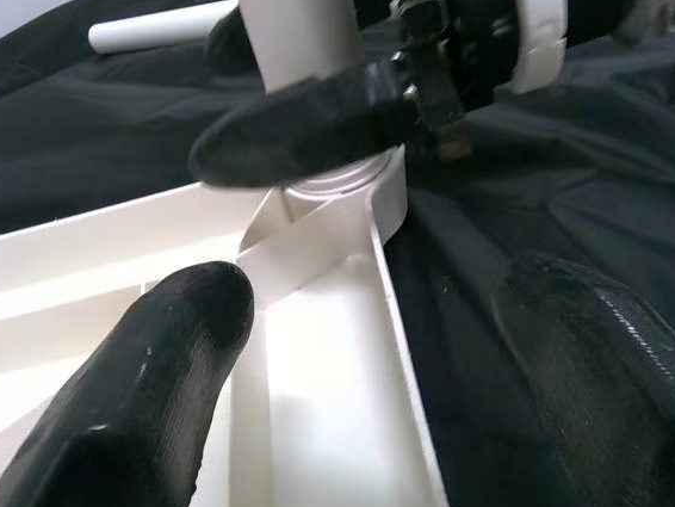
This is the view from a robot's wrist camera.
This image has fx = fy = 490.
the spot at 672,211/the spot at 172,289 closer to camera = spot at 172,289
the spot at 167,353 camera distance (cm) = 6.5
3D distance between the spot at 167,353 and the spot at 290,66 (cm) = 11.4
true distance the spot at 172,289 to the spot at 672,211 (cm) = 18.7
